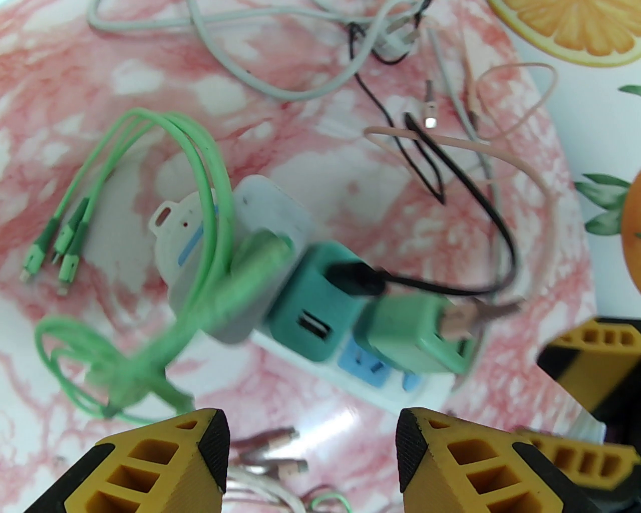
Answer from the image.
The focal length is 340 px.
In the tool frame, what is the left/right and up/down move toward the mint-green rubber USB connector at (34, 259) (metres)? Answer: left 0.134 and up 0.024
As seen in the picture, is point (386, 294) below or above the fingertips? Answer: Above
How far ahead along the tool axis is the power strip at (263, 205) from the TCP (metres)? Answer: 0.037
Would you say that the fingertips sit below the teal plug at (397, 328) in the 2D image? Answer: Yes
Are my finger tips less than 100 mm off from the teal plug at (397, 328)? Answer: Yes
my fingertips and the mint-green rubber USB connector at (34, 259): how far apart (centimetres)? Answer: 14.7
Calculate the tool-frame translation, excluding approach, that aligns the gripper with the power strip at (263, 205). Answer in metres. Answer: left 0.007 and up 0.050
